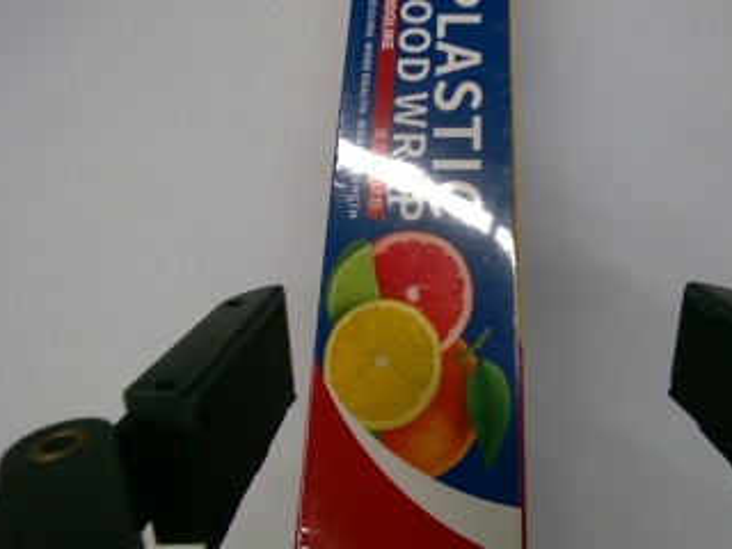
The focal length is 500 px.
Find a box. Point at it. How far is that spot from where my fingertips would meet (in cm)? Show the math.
Where the fingertips would meet: pixel (477, 303), depth ≈ 11.2 cm
Box: pixel (412, 449), depth ≈ 11.4 cm
Ahead = object depth − fingertip depth = 11.4 − 11.2 = 0.2 cm
Right of the fingertips ≈ -1.5 cm
Down from the fingertips ≈ 3.4 cm
Total distance = √(ahead² + right² + down²) = √(0.2² + (-1.5)² + 3.4²) = 3.7 cm
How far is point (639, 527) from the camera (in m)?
0.160
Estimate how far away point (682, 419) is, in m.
0.170
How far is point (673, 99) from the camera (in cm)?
21.0
